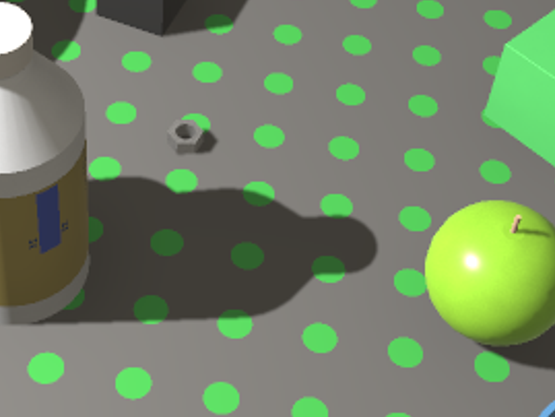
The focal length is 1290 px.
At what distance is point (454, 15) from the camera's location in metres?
0.75

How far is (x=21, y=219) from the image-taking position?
53.1cm

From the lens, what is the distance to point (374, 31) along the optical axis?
2.400ft

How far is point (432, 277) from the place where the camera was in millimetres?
584

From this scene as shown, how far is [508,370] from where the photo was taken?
598 millimetres

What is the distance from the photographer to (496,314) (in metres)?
0.57

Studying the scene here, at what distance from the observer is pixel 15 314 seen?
0.58 metres
